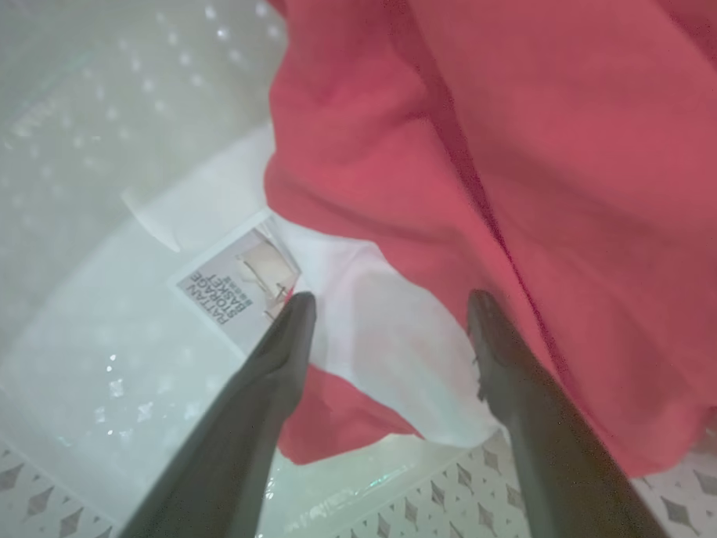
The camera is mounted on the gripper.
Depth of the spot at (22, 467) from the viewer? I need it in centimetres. It's about 14.6 cm away.
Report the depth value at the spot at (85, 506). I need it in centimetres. The spot at (85, 506) sits about 15.5 cm away.
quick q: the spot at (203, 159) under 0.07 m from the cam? No
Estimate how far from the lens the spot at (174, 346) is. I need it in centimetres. Roughly 14.9 cm from the viewpoint.
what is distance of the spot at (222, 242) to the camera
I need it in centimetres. Estimated at 14.1 cm.
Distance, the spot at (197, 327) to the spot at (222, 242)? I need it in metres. I'd say 0.034 m.
